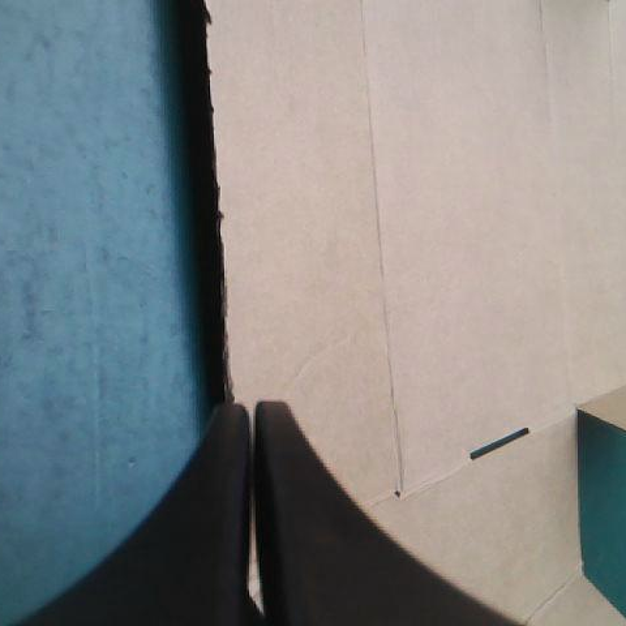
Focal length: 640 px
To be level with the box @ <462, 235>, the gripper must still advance 213 mm.
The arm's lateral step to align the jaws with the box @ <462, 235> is 109 mm to the right.
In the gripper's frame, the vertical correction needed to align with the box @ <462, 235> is 23 mm down.
